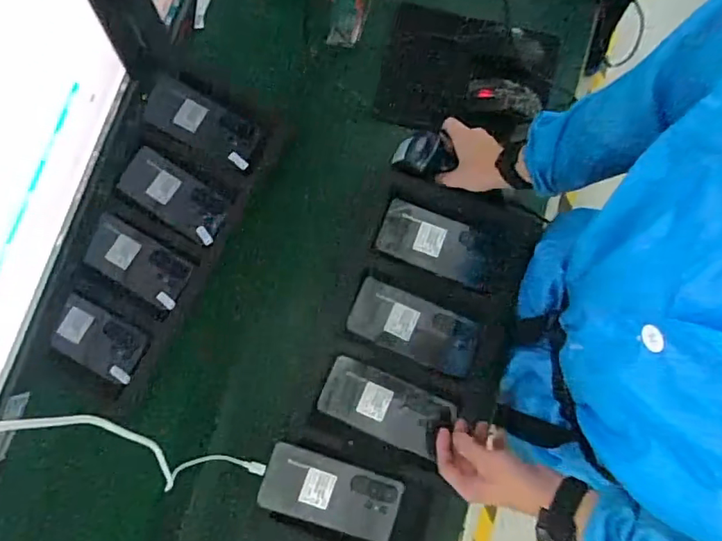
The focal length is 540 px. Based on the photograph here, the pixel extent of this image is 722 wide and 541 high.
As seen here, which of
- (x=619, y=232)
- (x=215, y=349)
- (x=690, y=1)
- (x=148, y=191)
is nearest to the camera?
(x=619, y=232)

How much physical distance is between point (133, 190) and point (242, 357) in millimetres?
301

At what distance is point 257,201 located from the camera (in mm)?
768

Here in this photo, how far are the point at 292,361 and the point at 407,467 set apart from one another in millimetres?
195

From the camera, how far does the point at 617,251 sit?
1.410 feet

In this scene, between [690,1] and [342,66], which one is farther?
[690,1]

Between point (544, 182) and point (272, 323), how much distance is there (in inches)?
14.71

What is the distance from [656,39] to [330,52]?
26.56 inches

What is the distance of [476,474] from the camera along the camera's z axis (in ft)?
1.826

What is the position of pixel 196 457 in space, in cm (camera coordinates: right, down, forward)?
(-18.9, 21.5, 61.5)

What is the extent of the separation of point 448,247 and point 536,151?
0.598 feet

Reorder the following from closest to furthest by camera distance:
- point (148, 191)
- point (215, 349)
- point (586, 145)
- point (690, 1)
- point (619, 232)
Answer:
1. point (619, 232)
2. point (586, 145)
3. point (215, 349)
4. point (148, 191)
5. point (690, 1)

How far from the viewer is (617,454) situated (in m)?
0.416

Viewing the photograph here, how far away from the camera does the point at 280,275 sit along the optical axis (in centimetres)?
71.7

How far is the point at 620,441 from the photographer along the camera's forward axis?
411mm

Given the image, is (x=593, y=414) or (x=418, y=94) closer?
(x=593, y=414)

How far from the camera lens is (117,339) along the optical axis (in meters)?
0.733

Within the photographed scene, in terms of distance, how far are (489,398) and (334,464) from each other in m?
0.210

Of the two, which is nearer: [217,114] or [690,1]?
[217,114]

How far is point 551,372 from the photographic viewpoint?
593mm

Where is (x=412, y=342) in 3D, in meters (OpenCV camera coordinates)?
(0.067, 0.094, 0.696)

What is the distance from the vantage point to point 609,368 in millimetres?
423

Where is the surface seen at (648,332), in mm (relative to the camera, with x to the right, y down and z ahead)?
(201, 43, 374)
